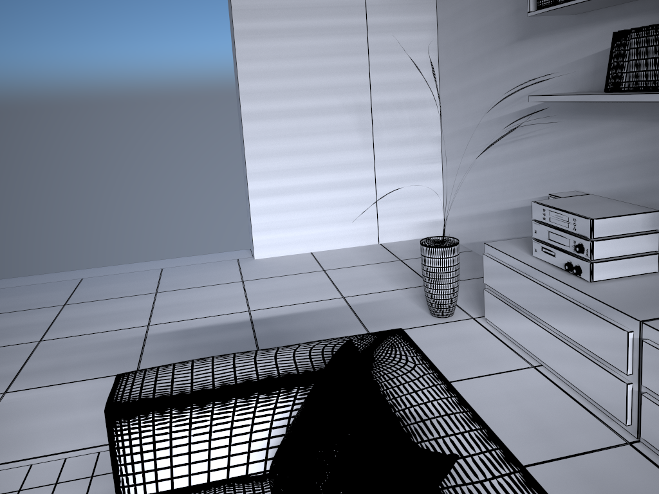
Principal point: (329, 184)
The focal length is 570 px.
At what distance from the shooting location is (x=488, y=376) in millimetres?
2545

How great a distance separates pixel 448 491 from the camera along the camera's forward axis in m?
1.07

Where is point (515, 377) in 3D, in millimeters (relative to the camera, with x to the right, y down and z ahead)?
(827, 861, 2525)

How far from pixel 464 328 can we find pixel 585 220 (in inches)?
40.0

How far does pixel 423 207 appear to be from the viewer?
4.90 m

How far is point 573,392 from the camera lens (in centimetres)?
238

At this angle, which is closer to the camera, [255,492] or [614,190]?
[255,492]

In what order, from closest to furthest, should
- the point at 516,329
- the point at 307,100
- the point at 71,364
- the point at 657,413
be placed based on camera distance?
1. the point at 657,413
2. the point at 516,329
3. the point at 71,364
4. the point at 307,100

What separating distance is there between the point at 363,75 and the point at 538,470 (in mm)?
3306

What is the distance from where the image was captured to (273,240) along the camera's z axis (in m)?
4.65

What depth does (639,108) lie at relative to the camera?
2.61 metres

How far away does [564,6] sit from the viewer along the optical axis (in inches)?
103

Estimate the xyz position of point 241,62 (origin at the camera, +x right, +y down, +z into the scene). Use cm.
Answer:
(-68, -94, 440)

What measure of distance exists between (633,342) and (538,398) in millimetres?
513

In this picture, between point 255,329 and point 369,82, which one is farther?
point 369,82

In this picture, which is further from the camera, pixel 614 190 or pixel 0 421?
pixel 614 190

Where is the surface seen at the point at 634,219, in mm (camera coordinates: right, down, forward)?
(1262, 145, 2344)

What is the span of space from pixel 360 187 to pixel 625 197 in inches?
91.3

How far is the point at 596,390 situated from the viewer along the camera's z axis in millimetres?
2205

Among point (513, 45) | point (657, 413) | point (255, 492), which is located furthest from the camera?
point (513, 45)

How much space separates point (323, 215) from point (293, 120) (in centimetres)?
83

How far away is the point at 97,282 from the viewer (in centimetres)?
431

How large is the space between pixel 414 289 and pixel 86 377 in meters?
1.99
